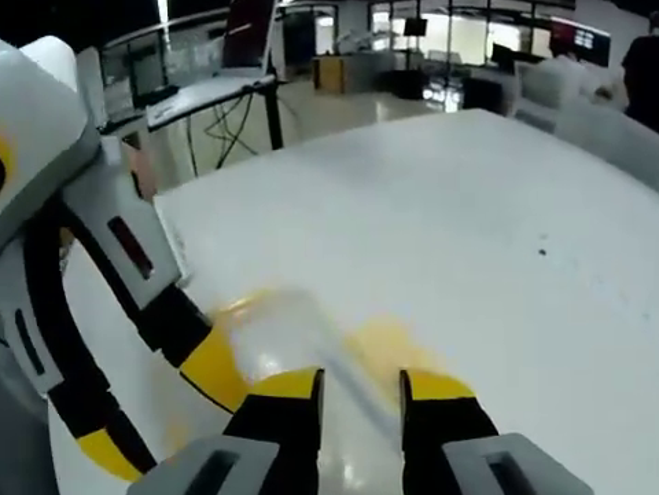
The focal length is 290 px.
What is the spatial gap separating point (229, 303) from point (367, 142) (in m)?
0.441

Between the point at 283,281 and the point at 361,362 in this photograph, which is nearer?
the point at 361,362

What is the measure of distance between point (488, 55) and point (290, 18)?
3734mm

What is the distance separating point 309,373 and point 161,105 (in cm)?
71.5

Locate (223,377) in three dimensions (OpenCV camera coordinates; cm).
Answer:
(-4.1, 4.8, 9.6)

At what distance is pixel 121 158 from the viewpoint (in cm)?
8.8

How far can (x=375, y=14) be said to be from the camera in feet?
14.191

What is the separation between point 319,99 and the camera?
4250 millimetres

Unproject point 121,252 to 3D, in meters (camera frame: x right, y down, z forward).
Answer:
(-0.076, 0.002, 0.086)

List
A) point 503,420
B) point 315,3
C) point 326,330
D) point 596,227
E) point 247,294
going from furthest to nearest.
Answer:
1. point 315,3
2. point 596,227
3. point 247,294
4. point 326,330
5. point 503,420

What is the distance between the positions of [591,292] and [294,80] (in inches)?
227.44

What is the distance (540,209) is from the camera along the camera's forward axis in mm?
347

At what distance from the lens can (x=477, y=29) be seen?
3393mm

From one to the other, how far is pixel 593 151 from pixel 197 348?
39.21 inches

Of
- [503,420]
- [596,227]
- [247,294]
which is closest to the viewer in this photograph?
[503,420]

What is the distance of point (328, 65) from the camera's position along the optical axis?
4359 mm

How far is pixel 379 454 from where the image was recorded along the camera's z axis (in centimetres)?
15.5

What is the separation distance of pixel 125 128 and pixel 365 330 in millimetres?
1865

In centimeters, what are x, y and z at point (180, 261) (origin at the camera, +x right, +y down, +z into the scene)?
(-5.6, 0.6, 10.0)

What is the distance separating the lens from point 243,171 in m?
0.510

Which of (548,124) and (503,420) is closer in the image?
(503,420)

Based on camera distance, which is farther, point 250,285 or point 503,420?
point 250,285

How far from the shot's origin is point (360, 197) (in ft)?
1.311
